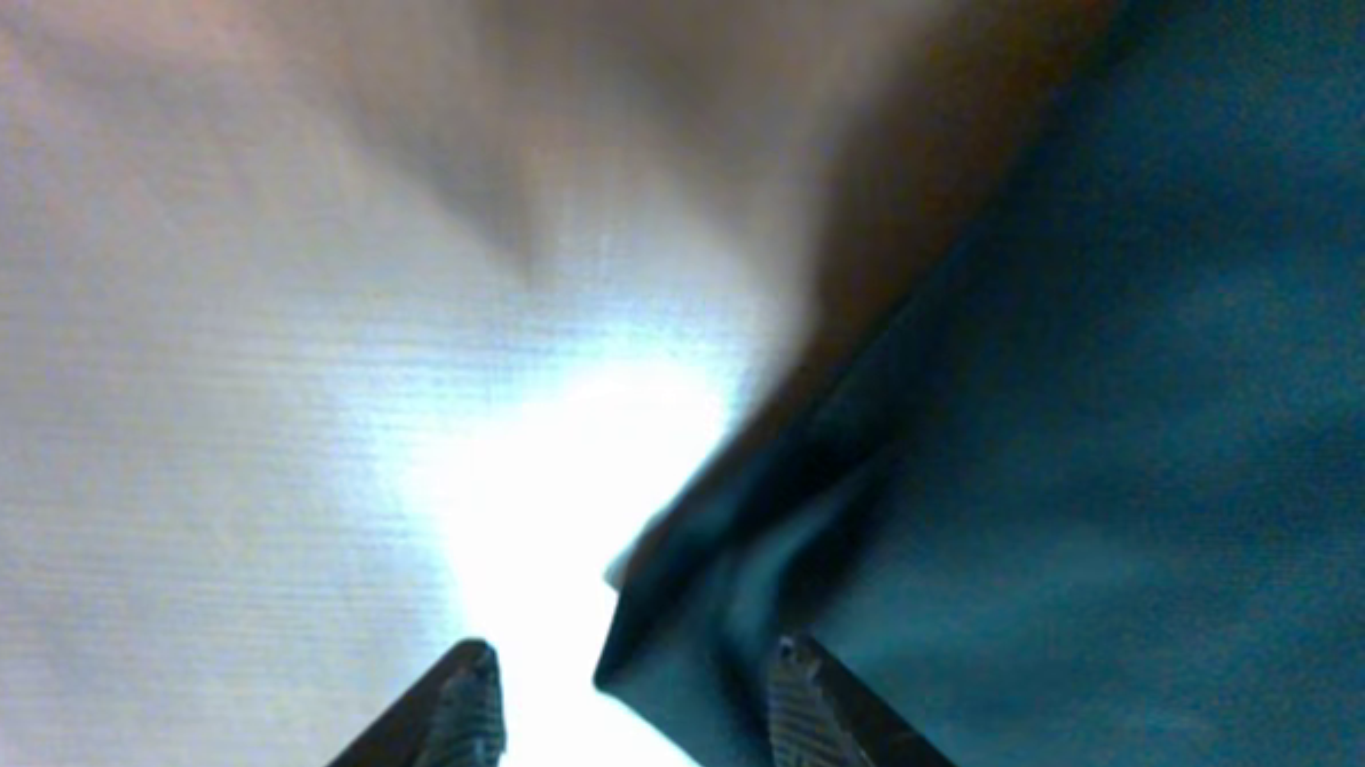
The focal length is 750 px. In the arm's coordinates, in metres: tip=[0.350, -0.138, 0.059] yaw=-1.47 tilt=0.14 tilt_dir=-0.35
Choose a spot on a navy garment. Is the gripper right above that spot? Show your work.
Navy garment: pixel (1047, 518)
Where the gripper would land: (614, 465)
Gap right in the image ≈ 0.088 m
Gap up in the image ≈ -0.006 m
Image right, in the arm's axes = (cos(yaw), sin(yaw)) = (cos(-1.47), sin(-1.47)) = (0.101, -0.995)
Image up, in the arm's axes = (-sin(yaw), cos(yaw)) = (0.995, 0.101)
Move = gap right × image right + gap up × image up = 0.088 × (0.101, -0.995) + (-0.006) × (0.995, 0.101) = (0.003, -0.088) m
Goal = tip + move = (0.350, -0.138) + (0.003, -0.088) = (0.353, -0.226) m
Distance to move = √(0.003² + (-0.088)²) = 0.088 m
Lined up (within 0.02 m)? 0.088 ≥ 0.02, so no
